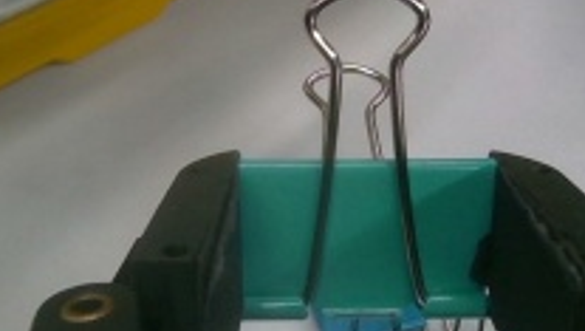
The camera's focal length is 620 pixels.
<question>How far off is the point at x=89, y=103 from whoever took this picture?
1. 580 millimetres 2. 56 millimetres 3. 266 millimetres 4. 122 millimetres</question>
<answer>3</answer>
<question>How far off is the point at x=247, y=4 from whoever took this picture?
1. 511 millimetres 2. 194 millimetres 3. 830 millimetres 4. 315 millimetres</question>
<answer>4</answer>
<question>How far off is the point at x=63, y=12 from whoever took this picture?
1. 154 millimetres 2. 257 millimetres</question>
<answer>2</answer>
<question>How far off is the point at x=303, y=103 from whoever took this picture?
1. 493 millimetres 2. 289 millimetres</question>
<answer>2</answer>
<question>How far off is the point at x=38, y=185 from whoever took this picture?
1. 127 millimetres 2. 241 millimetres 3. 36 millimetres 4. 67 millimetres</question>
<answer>2</answer>
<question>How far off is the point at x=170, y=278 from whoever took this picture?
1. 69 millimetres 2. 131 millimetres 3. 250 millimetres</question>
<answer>1</answer>
